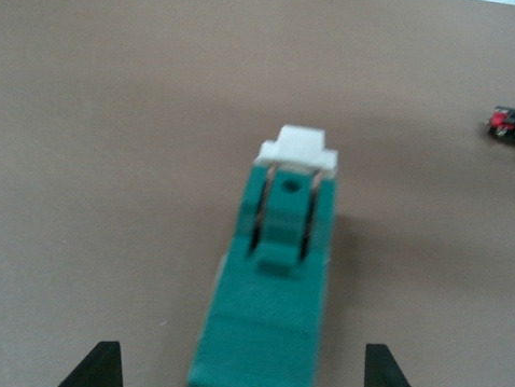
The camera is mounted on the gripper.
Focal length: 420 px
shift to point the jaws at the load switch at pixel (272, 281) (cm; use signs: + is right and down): [+1, -3]
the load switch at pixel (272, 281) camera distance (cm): 17
